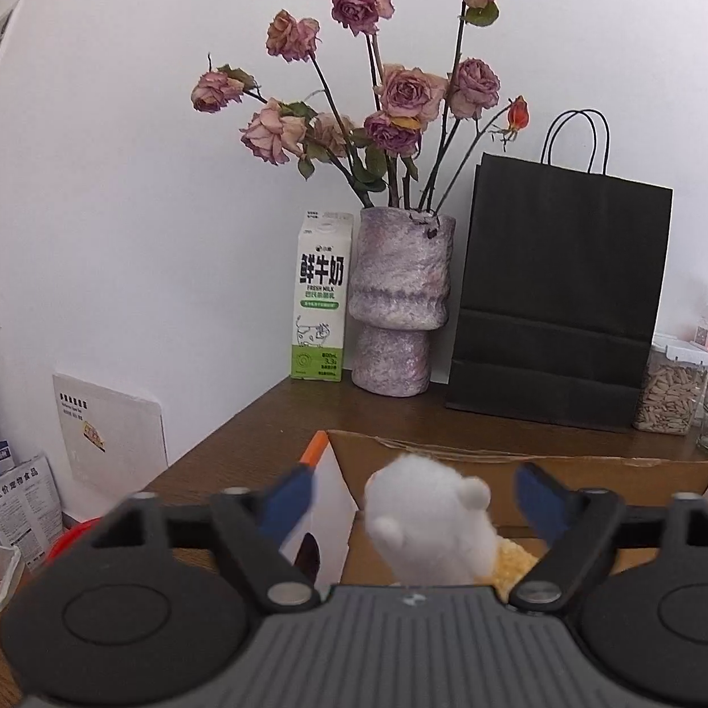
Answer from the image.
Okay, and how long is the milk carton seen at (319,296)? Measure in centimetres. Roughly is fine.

24cm

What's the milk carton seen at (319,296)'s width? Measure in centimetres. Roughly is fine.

7cm

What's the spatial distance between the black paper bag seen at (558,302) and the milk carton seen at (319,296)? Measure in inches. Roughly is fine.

12in

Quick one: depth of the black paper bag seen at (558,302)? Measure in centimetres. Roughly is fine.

50cm

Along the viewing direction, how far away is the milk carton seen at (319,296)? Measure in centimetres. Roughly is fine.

56cm

